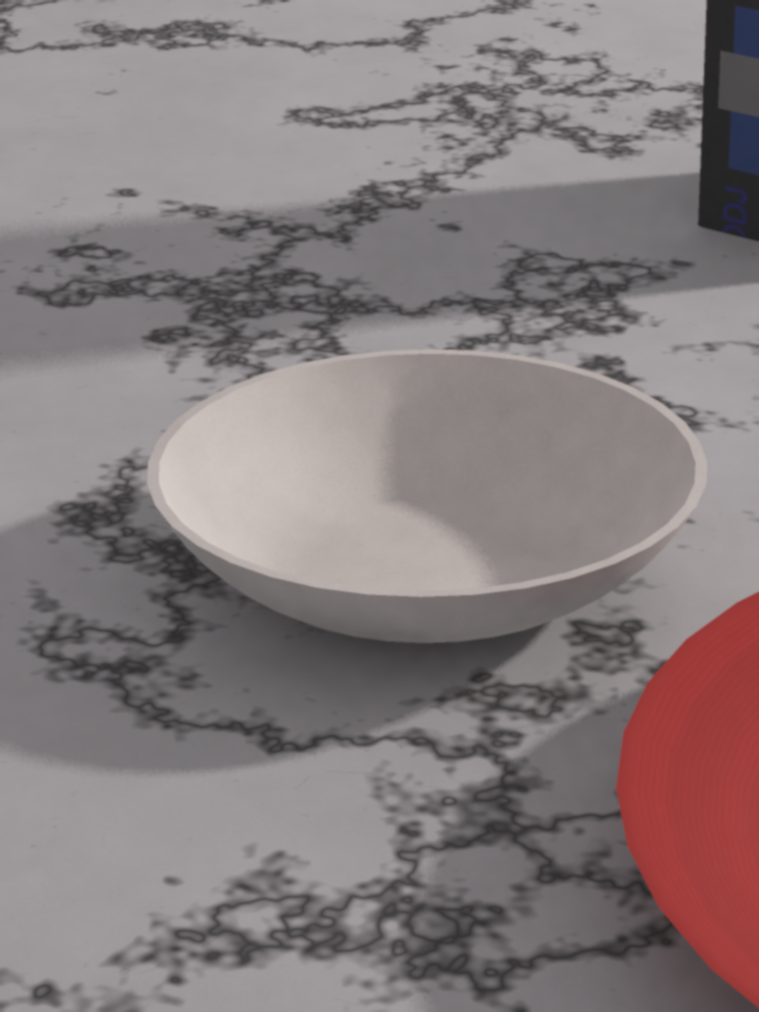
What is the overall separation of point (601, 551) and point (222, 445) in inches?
4.22

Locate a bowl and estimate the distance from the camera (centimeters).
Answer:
(427, 490), 79.5 centimeters

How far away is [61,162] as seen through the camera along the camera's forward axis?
3.440 feet

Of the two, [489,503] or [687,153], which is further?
[687,153]

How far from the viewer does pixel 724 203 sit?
0.971 metres

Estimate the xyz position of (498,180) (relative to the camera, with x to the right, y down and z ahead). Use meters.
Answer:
(0.042, -0.116, 1.025)

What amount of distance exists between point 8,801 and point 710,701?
0.164 metres

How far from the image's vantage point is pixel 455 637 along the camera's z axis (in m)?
0.705

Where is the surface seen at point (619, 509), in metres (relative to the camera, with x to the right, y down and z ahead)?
(0.064, 0.001, 0.766)

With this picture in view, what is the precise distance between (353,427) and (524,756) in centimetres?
15.2

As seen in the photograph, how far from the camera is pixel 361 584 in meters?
0.749

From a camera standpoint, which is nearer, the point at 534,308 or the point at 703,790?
the point at 703,790

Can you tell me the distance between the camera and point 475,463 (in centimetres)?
79.8

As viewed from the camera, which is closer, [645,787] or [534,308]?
[645,787]

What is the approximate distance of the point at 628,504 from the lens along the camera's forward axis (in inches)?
30.10

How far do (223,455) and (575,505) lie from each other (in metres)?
0.096

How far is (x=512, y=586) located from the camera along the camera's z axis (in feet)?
2.246

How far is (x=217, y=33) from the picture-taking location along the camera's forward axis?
1184 millimetres
